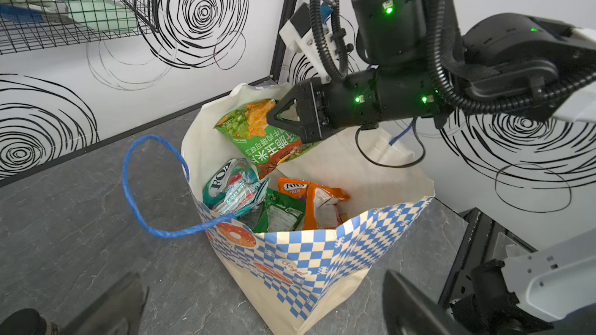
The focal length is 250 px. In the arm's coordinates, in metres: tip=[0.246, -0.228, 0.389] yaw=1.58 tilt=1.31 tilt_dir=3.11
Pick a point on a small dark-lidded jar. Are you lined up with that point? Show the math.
Small dark-lidded jar: at (19, 333)
Going straight down, the gripper lands: below the image
Offset right in the image ~ -0.226 m
Offset up in the image ~ 0.040 m
Image right, in the arm's axes = (cos(yaw), sin(yaw)) = (cos(1.58), sin(1.58)) = (-0.009, 1.000)
Image up, in the arm's axes = (-sin(yaw), cos(yaw)) = (-1.000, -0.009)
Move = offset right * image right + offset up * image up = -0.226 * (-0.009, 1.000) + 0.040 * (-1.000, -0.009) = (-0.038, -0.226) m
Goal = tip + move = (0.246, -0.228) + (-0.038, -0.226) = (0.208, -0.454) m
Distance to move = sqrt((-0.038)**2 + (-0.226)**2) = 0.229 m
Lined up (within 0.02 m)? 0.229 >= 0.02, so no
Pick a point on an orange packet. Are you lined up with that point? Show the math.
Orange packet: at (320, 200)
Going straight down, the gripper lands: below the image
Offset right in the image ~ 0.142 m
Offset up in the image ~ 0.222 m
Image right, in the arm's axes = (cos(yaw), sin(yaw)) = (cos(1.58), sin(1.58)) = (-0.009, 1.000)
Image up, in the arm's axes = (-sin(yaw), cos(yaw)) = (-1.000, -0.009)
Move = offset right * image right + offset up * image up = 0.142 * (-0.009, 1.000) + 0.222 * (-1.000, -0.009) = (-0.223, 0.140) m
Goal = tip + move = (0.246, -0.228) + (-0.223, 0.140) = (0.023, -0.088) m
Distance to move = sqrt((-0.223)**2 + 0.140**2) = 0.263 m
Lined up (within 0.02 m)? 0.263 >= 0.02, so no
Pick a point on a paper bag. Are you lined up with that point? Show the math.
Paper bag: at (299, 260)
Going straight down, the gripper lands: below the image
Offset right in the image ~ 0.060 m
Offset up in the image ~ 0.071 m
Image right, in the arm's axes = (cos(yaw), sin(yaw)) = (cos(1.58), sin(1.58)) = (-0.009, 1.000)
Image up, in the arm's axes = (-sin(yaw), cos(yaw)) = (-1.000, -0.009)
Move = offset right * image right + offset up * image up = 0.060 * (-0.009, 1.000) + 0.071 * (-1.000, -0.009) = (-0.072, 0.059) m
Goal = tip + move = (0.246, -0.228) + (-0.072, 0.059) = (0.174, -0.169) m
Distance to move = sqrt((-0.072)**2 + 0.059**2) = 0.093 m
Lined up (within 0.02 m)? 0.093 >= 0.02, so no
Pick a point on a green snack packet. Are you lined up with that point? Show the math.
Green snack packet: at (248, 128)
Going straight down, the gripper lands: below the image
Offset right in the image ~ 0.003 m
Offset up in the image ~ 0.250 m
Image right, in the arm's axes = (cos(yaw), sin(yaw)) = (cos(1.58), sin(1.58)) = (-0.009, 1.000)
Image up, in the arm's axes = (-sin(yaw), cos(yaw)) = (-1.000, -0.009)
Move = offset right * image right + offset up * image up = 0.003 * (-0.009, 1.000) + 0.250 * (-1.000, -0.009) = (-0.250, 0.001) m
Goal = tip + move = (0.246, -0.228) + (-0.250, 0.001) = (-0.004, -0.227) m
Distance to move = sqrt((-0.250)**2 + 0.001**2) = 0.250 m
Lined up (within 0.02 m)? 0.250 >= 0.02, so no
